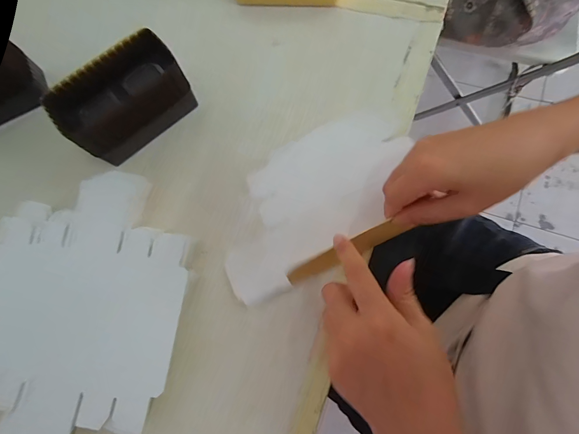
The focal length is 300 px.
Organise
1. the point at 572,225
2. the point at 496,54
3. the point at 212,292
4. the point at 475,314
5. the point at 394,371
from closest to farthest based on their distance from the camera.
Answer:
the point at 394,371 → the point at 212,292 → the point at 475,314 → the point at 496,54 → the point at 572,225

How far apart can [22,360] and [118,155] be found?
0.19m

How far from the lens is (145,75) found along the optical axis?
0.960ft

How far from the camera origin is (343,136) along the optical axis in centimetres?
29.5

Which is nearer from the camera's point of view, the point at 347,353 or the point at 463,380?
the point at 347,353

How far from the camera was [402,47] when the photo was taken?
31.8 cm

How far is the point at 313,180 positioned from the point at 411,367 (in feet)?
0.56

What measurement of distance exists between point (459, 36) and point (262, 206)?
0.62m

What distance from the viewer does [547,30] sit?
581 mm

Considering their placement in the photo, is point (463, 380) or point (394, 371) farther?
point (463, 380)

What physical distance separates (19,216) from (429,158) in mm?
355

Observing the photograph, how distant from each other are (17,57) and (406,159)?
40.2cm

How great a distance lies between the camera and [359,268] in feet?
0.69

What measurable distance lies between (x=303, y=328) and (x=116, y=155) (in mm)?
242

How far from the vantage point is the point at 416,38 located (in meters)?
0.32

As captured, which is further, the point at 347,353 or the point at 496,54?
the point at 496,54

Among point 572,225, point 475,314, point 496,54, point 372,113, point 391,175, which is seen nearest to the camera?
point 391,175

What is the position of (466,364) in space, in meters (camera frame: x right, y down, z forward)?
(0.175, 0.146, 0.301)

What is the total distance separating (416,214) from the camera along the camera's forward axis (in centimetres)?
23.2

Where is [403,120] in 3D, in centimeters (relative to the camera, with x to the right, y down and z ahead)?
(11.0, -9.3, 29.4)

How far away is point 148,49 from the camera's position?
0.28m

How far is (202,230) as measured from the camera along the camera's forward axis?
0.29 metres

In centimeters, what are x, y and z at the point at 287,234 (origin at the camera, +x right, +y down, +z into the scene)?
(-0.2, 1.6, 27.6)
